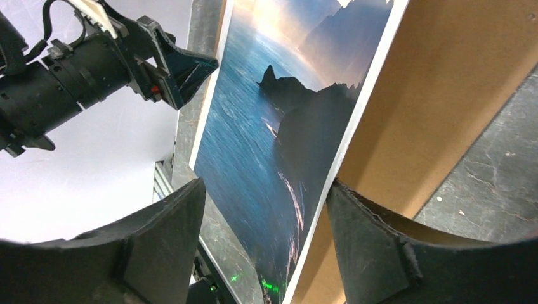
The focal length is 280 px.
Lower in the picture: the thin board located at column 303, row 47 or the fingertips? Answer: The fingertips are lower in the picture.
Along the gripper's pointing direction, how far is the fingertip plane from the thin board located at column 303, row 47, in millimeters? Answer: 139 millimeters more.
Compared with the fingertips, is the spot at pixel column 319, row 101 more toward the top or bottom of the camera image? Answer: The spot at pixel column 319, row 101 is nearer the top of the camera image than the fingertips.
